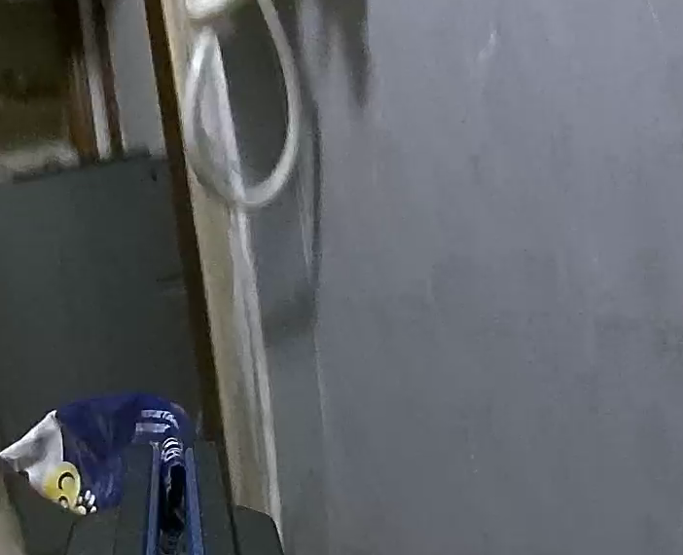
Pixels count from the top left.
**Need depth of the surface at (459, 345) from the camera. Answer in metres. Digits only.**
0.666

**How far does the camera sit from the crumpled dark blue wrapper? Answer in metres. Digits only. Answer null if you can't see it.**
0.155

